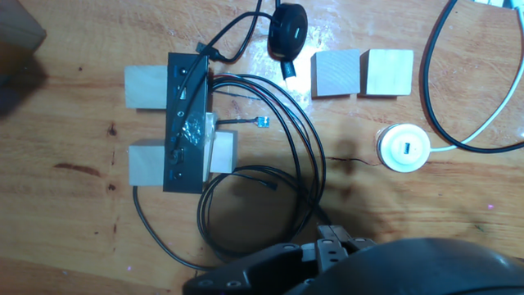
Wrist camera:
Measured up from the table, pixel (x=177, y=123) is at 83 millimetres.
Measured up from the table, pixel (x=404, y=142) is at 22 millimetres.
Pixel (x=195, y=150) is 83 millimetres above the table.
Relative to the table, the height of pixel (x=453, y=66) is 0 millimetres.
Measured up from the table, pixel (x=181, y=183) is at 84 millimetres.
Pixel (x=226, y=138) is 50 millimetres above the table.
